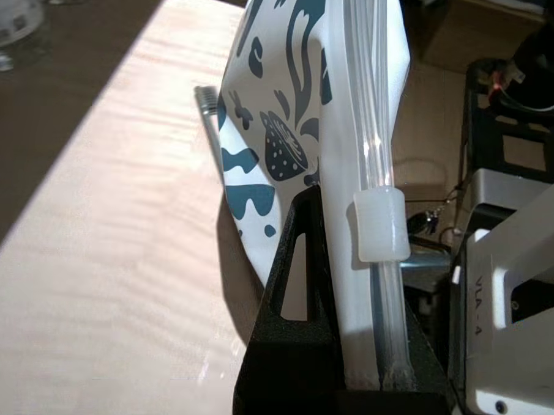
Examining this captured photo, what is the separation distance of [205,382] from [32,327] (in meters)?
0.097

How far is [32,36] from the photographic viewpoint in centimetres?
28.5

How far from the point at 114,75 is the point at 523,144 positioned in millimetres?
494

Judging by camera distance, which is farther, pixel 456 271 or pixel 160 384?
pixel 456 271

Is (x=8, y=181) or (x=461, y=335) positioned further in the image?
(x=461, y=335)

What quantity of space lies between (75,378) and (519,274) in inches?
14.58

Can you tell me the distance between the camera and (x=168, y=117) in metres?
0.294

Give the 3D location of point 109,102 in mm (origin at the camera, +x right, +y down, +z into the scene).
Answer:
(-120, -76, 293)

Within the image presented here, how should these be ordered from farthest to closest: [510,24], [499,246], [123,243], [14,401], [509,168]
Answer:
1. [510,24]
2. [509,168]
3. [499,246]
4. [123,243]
5. [14,401]

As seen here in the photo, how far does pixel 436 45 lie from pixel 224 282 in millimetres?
1402

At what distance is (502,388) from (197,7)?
0.421 m

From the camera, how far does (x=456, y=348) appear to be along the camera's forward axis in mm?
410

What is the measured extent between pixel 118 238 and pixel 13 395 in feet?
0.310

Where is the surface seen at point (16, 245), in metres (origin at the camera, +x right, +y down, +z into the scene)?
(-0.151, 0.022, 0.235)

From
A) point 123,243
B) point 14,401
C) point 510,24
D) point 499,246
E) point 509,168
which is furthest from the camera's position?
point 510,24

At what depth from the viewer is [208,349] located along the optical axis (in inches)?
8.86

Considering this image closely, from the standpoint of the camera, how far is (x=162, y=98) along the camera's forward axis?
0.990ft

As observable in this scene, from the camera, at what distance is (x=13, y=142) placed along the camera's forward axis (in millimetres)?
267

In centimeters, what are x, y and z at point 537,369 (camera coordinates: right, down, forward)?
(18.8, 11.7, 27.8)

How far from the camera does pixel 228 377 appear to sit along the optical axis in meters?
0.221

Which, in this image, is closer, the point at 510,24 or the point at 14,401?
the point at 14,401

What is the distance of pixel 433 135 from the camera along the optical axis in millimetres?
1299

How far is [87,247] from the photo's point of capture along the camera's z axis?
0.788 ft
